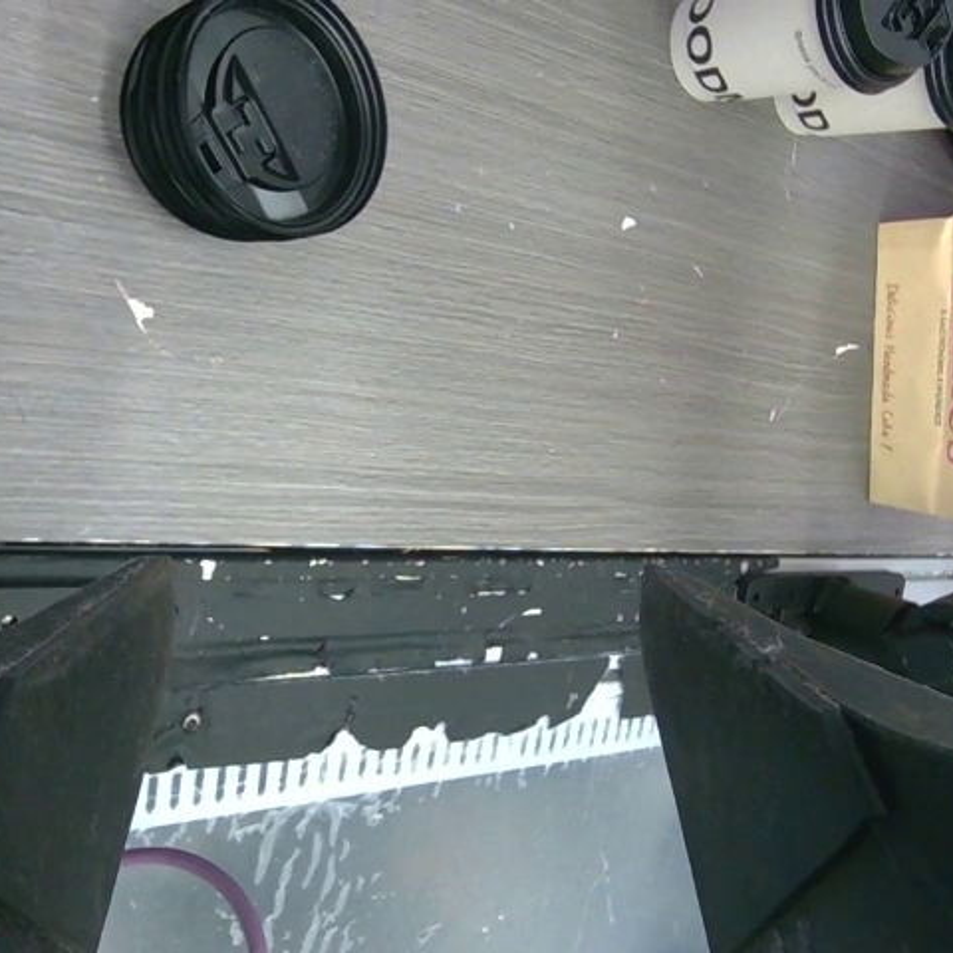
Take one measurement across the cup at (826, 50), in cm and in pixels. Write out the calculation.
True span: about 13.4 cm
Opposite edges: (670, 50), (938, 50)
Span in pixels = 938 - 670 = 268 px
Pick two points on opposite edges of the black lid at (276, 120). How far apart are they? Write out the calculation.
True span: about 10.2 cm
Opposite edges: (122, 120), (384, 120)
Span in pixels = 384 - 122 = 262 px
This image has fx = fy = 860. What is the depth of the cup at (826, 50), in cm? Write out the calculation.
Distance from the camera = focal length * true span / span in pixels = 860 * 13.4 / 268 = 43.0 cm
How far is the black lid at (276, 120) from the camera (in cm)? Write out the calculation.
Distance from the camera = focal length * true span / span in pixels = 860 * 10.2 / 262 = 33.5 cm
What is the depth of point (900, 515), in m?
0.692
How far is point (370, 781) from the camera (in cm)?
46.0
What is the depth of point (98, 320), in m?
0.351
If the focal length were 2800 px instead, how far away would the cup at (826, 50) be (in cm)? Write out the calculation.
Distance from the camera = focal length * true span / span in pixels = 2800 * 13.4 / 268 = 140.0 cm
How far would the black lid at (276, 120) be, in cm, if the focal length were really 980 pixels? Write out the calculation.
Distance from the camera = focal length * true span / span in pixels = 980 * 10.2 / 262 = 38.2 cm
